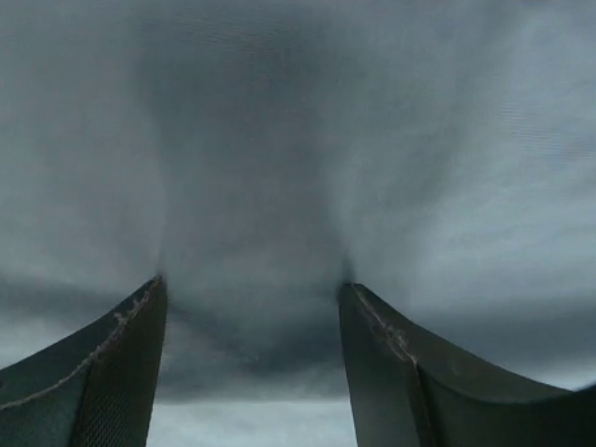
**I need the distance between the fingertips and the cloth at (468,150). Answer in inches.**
2.8 inches

